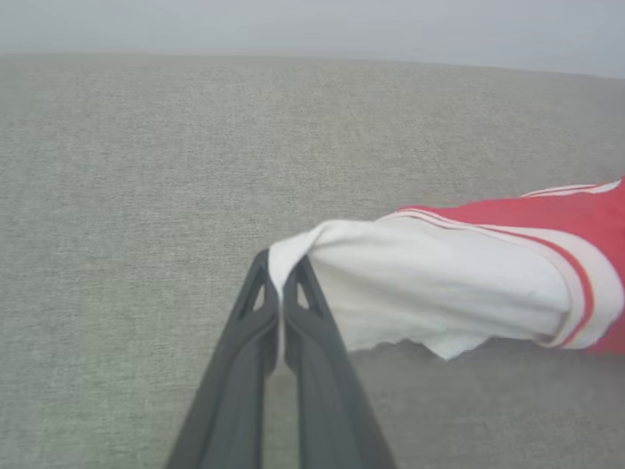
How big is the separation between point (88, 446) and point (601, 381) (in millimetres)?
248

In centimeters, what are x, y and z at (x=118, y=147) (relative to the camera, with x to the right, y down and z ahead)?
(-13.2, -6.0, 25.1)

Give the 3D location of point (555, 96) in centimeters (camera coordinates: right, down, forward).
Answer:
(23.5, -13.4, 37.0)

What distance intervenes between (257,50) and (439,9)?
0.811ft

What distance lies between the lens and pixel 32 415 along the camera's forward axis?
0.153 metres

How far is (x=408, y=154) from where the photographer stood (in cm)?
28.1

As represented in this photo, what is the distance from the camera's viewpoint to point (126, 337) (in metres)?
0.177

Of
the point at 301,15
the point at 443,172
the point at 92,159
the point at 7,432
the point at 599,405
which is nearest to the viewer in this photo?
the point at 7,432

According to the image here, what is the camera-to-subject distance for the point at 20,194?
218mm

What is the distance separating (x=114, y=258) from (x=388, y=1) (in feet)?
1.526

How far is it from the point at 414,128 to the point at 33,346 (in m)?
0.285

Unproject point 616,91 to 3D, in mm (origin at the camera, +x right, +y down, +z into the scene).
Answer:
(322, -152, 402)

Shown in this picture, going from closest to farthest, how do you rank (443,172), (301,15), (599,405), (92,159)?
(599,405) → (92,159) → (443,172) → (301,15)

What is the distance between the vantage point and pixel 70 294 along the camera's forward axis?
0.185 meters

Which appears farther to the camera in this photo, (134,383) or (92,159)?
(92,159)

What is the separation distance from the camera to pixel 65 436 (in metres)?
0.151

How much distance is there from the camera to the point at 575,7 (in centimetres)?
52.1

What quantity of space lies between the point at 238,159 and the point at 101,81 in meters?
0.151

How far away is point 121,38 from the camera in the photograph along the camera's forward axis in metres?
0.464

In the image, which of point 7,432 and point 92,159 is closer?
point 7,432

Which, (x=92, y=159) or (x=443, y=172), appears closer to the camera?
(x=92, y=159)

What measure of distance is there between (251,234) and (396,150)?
0.131 metres

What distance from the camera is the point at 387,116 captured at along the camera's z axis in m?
0.309
